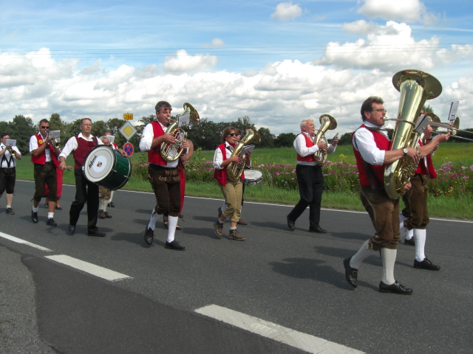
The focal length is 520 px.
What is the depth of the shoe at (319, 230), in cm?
810.0
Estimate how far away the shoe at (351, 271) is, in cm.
475.0
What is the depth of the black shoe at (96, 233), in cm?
770.0
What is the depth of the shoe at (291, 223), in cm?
810.0
